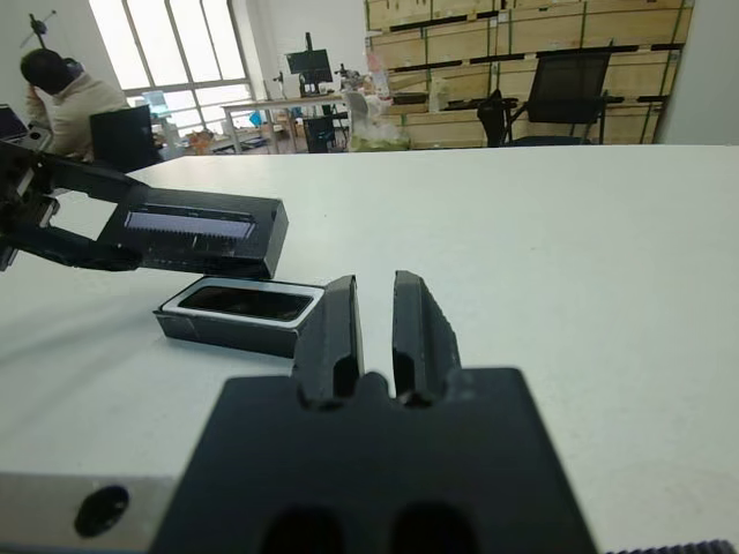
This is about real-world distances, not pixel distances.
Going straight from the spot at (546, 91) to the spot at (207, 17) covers 12.8ft.
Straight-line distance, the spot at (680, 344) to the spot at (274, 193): 1.6ft.
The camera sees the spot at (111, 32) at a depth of 9.7ft.
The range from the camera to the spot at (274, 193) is 1.7ft.
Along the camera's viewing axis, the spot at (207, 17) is 12.3ft out.
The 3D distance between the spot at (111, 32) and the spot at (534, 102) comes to 12.0ft.
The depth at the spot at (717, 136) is 6.1ft.
